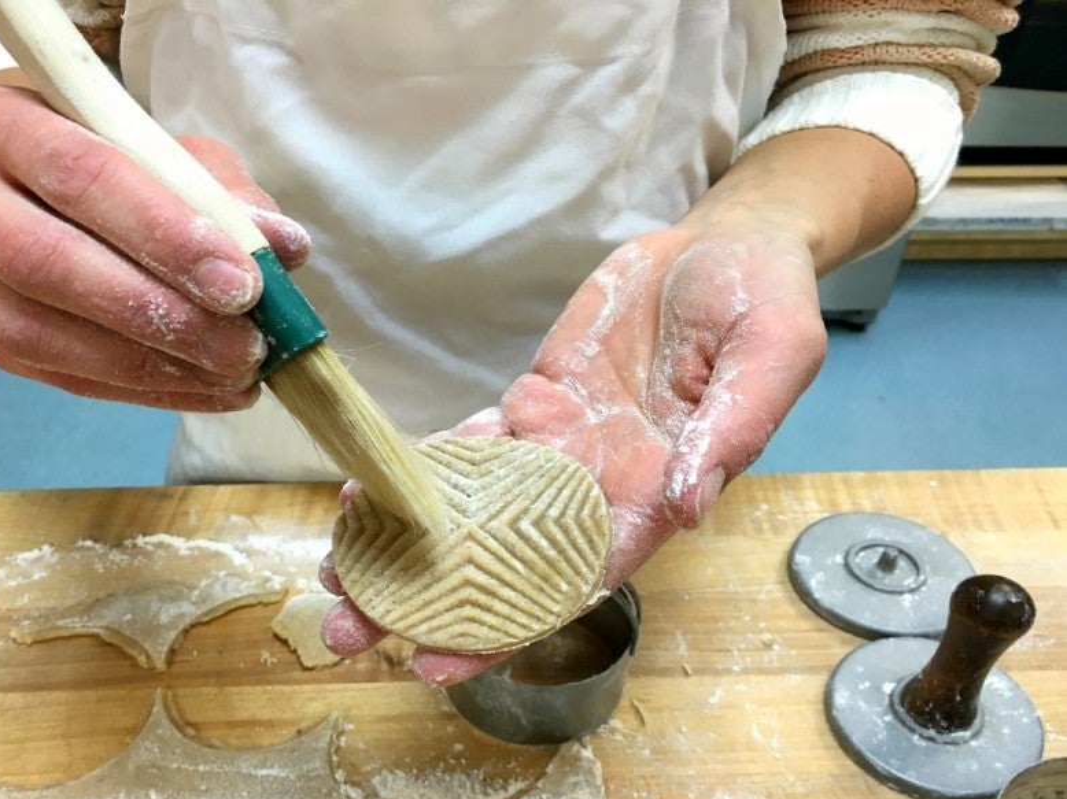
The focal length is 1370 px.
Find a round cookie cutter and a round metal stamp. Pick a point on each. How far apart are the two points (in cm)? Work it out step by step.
Round cookie cutter: pixel (557, 679), depth ≈ 51.4 cm
Round metal stamp: pixel (925, 747), depth ≈ 48.3 cm
Difference in the image plane ≈ 12.8 cm
Depth difference = 51.4 − 48.3 = 3.1 cm
Straight-line distance = √(difference in the image plane² + depth difference²) = √(12.8² + 3.1²) = 13.2 cm
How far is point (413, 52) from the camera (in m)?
0.501
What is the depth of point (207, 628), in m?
0.542
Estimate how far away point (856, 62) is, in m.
0.553
